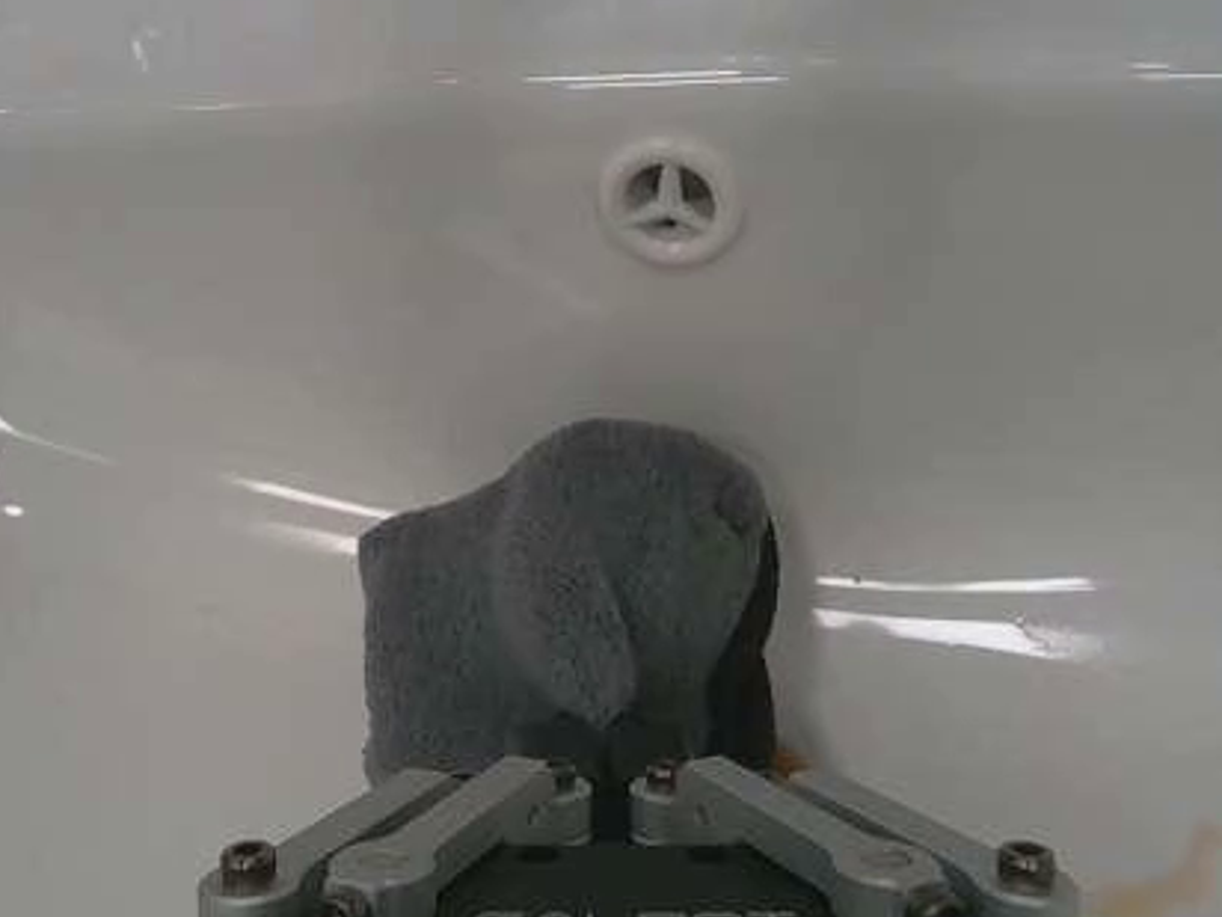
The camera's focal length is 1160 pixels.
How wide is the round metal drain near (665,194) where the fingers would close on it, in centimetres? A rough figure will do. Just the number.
3

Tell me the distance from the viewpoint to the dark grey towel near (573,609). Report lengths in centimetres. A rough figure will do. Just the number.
20

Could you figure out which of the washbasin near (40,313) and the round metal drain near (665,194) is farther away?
washbasin

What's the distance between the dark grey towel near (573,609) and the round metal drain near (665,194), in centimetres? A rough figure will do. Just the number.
9

